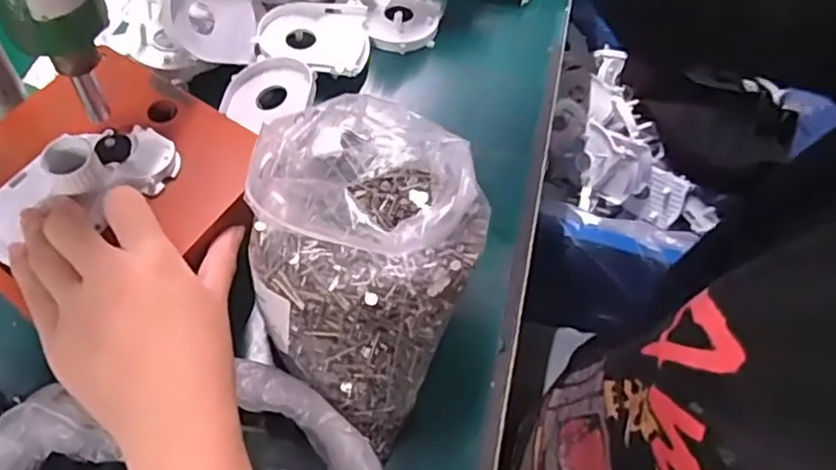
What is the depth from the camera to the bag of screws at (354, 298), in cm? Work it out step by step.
Edge pixels: (382, 97), (382, 459)
Real size across the line of sight ≈ 19.0 cm
Apparent size = 459 - 97 = 362 px
Focal length ≈ 650 px
Depth = focal length · real size / apparent size = 650 · 19.0 / 362 = 34.1 cm
